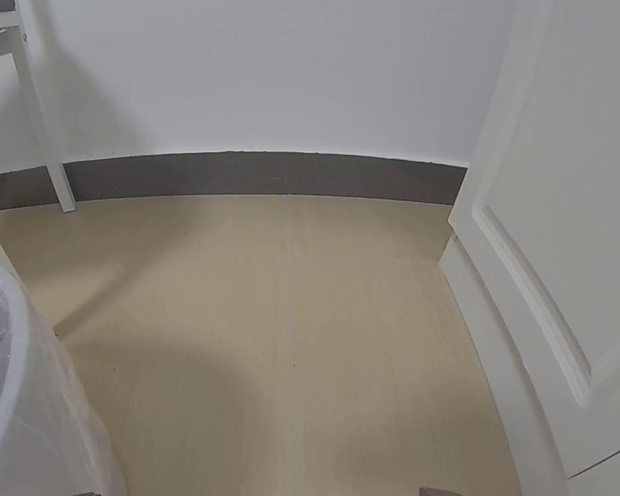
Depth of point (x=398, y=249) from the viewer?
About 0.629 m
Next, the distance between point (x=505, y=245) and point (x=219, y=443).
About 0.408 m
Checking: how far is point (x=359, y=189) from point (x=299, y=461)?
About 0.563 m
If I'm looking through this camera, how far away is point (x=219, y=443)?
About 0.317 m
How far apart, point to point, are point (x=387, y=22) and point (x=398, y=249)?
About 0.392 m
